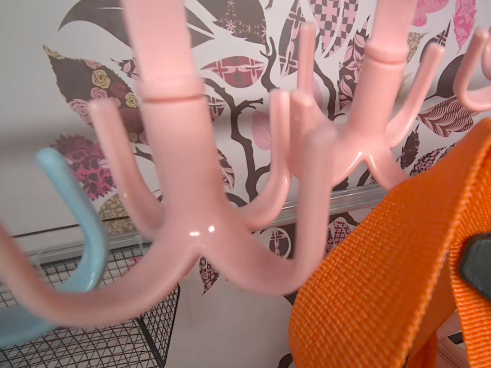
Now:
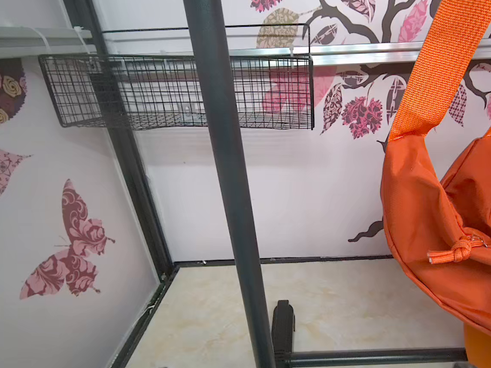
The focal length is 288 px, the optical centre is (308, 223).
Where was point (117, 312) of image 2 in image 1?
out of view
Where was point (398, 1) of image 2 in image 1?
[258, 166]
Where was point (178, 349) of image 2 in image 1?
out of view
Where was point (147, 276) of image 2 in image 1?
out of view
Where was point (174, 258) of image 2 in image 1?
out of view
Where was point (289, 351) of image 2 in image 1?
out of view
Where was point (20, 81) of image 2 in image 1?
out of view
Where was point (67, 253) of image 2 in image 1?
out of view
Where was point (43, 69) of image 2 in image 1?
out of view
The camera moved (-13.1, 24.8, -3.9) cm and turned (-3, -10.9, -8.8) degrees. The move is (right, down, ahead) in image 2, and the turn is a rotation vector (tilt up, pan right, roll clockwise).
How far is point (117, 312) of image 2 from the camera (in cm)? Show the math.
In image 1: out of view, so can't triangulate
Depth by eye ≈ 54.9 cm
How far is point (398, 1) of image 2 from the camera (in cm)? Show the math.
In image 1: (258, 166)
Lens distortion: small, but non-square pixels can throw off triangulation
Depth by eye ≈ 50.0 cm
